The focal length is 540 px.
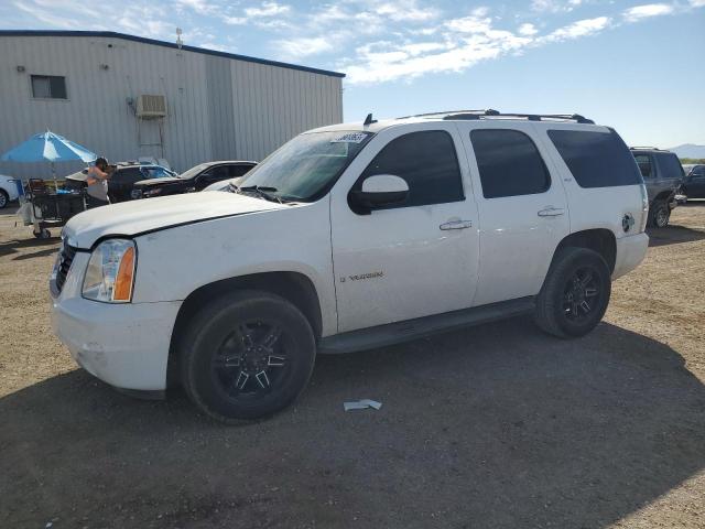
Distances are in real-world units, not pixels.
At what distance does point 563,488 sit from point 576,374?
5.41ft

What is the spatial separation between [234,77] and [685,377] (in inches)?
988

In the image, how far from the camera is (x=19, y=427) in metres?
3.39

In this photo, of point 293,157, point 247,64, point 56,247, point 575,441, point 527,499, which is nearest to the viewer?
point 527,499

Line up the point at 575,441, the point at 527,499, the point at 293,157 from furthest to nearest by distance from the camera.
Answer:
the point at 293,157 → the point at 575,441 → the point at 527,499

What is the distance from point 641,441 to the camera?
3.24m

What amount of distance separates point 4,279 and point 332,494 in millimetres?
6978

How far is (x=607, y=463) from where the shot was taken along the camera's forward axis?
300cm

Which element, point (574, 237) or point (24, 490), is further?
point (574, 237)

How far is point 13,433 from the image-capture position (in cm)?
332

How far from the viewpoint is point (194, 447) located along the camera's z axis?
316cm

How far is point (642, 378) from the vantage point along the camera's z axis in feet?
13.6

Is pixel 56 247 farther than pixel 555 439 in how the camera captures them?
Yes

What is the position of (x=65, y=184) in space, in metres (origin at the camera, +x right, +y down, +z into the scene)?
(-8.15, -2.27, 15.23)

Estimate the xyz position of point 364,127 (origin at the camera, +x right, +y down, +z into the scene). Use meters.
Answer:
(0.09, -1.06, 4.14)

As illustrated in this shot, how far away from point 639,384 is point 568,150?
6.98 feet

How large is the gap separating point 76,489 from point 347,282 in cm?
192

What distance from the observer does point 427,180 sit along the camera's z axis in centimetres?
399

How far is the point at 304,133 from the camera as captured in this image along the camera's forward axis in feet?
15.8

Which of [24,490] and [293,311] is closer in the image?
[24,490]

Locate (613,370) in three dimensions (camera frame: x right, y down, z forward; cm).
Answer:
(209, 85, 430)

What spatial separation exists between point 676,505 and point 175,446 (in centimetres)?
270

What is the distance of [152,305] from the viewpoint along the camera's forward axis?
303 centimetres
